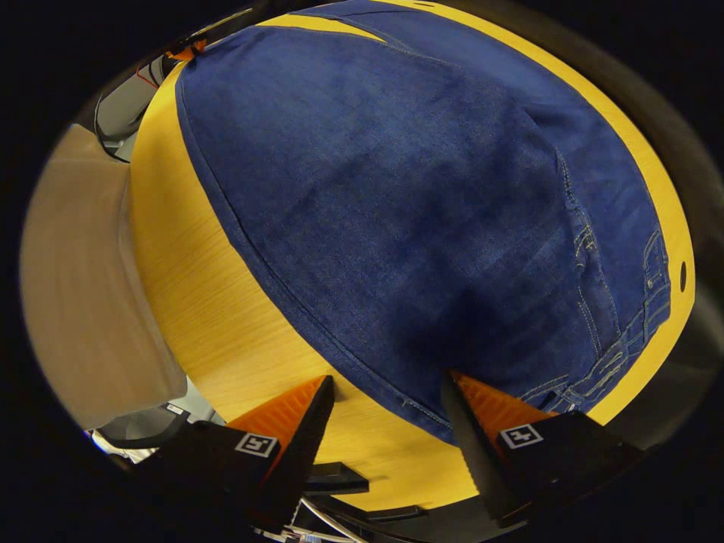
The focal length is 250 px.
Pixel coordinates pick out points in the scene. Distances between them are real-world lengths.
distance from point (427, 276) to point (338, 380) is roughly 9.0 centimeters
Point (342, 127) is at a depth of 12.2 centimeters.
Point (427, 276) sits 12.4 centimeters from the camera.
The distance between the lens and point (228, 236) is 13.1 centimeters.
The range from the camera to point (338, 380) is 13.6 centimeters.
